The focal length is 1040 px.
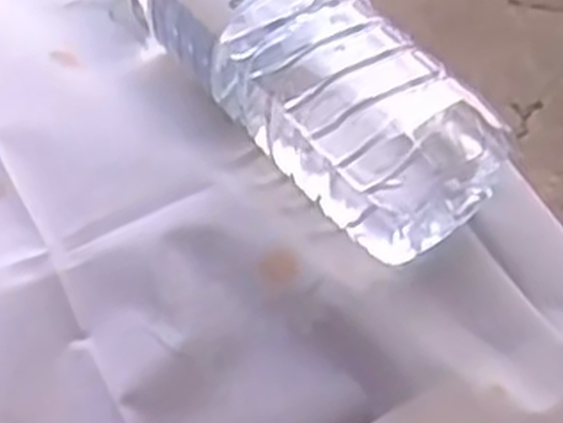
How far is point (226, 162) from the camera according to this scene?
417 mm

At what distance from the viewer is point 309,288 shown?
37.8 cm

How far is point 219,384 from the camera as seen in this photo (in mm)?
356

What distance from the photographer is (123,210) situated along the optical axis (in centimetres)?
38.8

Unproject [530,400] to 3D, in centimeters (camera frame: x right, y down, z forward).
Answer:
(8.6, 6.6, 36.8)

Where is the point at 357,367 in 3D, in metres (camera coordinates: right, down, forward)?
(0.027, 0.055, 0.369)

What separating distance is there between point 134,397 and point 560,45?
45.36 inches

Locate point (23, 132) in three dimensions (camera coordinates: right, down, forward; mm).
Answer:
(-101, -31, 405)

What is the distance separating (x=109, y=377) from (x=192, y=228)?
0.068 metres

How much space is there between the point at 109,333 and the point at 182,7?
136mm

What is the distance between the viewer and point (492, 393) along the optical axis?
36.6cm

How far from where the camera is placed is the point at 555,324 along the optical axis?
38.9 cm

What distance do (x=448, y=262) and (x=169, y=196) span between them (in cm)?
10.9

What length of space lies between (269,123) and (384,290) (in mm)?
79

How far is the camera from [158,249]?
1.244 feet

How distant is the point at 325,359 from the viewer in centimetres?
37.0

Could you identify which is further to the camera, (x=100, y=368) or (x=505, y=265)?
(x=505, y=265)

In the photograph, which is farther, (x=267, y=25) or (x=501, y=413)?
(x=267, y=25)

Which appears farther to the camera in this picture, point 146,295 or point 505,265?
point 505,265

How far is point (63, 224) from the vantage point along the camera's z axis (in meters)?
0.383

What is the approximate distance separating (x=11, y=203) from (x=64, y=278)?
0.131ft
